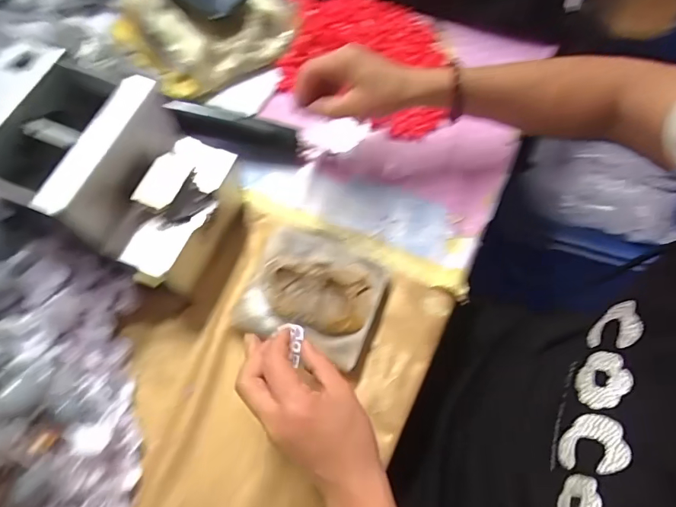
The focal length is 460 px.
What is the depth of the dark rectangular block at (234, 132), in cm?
47.5
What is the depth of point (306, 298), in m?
0.402
